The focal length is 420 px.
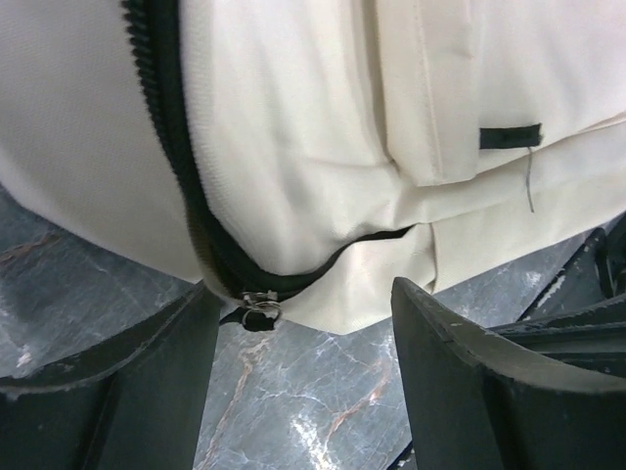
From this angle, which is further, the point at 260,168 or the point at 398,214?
the point at 398,214

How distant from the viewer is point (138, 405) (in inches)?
3.05

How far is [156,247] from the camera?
0.15 metres

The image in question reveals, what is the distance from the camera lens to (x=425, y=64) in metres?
0.18

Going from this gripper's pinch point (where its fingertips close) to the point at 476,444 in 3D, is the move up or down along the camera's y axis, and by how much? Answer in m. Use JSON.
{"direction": "down", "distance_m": 0.018}

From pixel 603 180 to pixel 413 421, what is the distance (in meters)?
0.21

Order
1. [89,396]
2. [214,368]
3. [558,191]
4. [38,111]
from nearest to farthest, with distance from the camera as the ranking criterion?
[89,396] < [38,111] < [214,368] < [558,191]

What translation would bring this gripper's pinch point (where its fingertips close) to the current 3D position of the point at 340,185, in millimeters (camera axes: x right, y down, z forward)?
(15, -41, 38)

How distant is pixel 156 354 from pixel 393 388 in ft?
0.58

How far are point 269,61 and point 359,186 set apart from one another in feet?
0.22

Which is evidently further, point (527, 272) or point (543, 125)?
point (527, 272)

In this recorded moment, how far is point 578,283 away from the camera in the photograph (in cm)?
34.8

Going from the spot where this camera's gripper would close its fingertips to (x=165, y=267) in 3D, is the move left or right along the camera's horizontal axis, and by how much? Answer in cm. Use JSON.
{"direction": "left", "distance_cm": 5.3}

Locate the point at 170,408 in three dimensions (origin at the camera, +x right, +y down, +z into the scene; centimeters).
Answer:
(-3.2, 3.9, 9.6)

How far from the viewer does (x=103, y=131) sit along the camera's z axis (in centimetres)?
14.2

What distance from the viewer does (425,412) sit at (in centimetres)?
10.7

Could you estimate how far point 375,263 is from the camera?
0.674 ft

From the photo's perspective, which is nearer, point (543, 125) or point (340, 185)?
point (340, 185)

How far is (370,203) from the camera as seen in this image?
0.20 metres

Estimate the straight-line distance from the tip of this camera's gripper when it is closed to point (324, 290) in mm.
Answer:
33

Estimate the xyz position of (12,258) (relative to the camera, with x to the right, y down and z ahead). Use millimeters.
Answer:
(-97, 7, 135)

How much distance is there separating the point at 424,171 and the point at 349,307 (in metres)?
0.07

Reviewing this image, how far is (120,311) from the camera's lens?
0.506ft

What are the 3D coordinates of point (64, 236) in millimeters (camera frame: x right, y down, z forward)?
(-85, 0, 144)

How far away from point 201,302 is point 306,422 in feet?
0.36

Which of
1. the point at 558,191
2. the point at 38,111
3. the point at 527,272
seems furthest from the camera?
the point at 527,272
